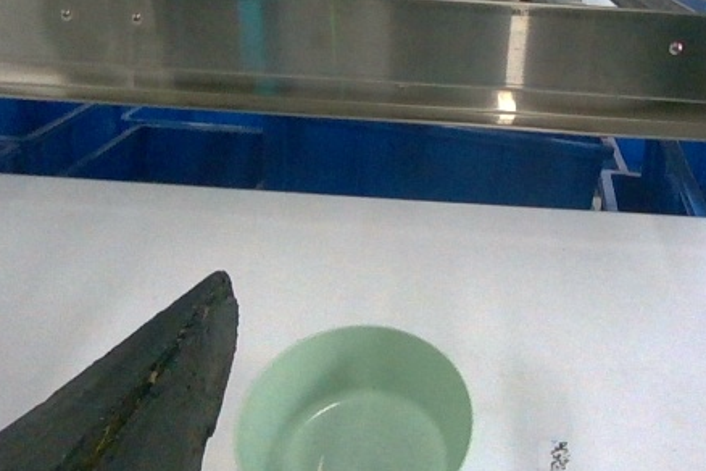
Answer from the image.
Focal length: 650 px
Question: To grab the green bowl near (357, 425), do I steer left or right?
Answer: Hmm, left.

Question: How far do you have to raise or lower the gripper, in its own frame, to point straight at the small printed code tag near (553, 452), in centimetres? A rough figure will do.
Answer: It's 26 centimetres down in the gripper's frame.

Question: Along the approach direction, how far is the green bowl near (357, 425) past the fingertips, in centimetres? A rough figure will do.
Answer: About 16 centimetres along the axis.

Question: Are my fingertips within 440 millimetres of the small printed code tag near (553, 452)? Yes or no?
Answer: Yes.

